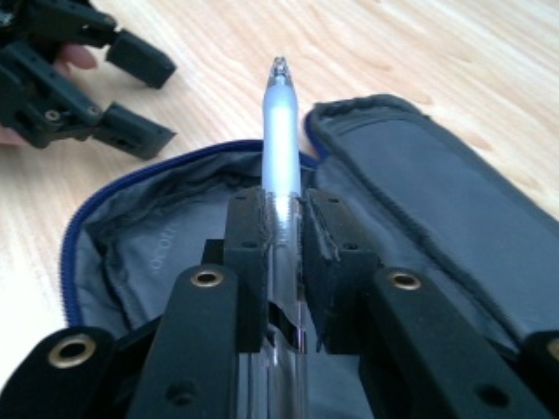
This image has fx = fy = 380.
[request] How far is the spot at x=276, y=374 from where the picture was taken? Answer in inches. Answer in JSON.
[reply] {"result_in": 3.3}
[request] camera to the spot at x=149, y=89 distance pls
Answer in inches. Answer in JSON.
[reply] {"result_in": 10.1}
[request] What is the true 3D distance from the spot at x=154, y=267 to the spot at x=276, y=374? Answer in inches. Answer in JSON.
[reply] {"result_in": 4.1}
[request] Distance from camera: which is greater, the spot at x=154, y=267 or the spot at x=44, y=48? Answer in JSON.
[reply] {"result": "spot at x=44, y=48"}
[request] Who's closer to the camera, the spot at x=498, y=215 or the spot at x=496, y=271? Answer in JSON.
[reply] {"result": "spot at x=496, y=271"}
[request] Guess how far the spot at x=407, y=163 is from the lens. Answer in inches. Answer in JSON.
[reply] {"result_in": 8.1}
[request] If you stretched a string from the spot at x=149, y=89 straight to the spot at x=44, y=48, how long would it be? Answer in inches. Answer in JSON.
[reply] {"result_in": 2.6}
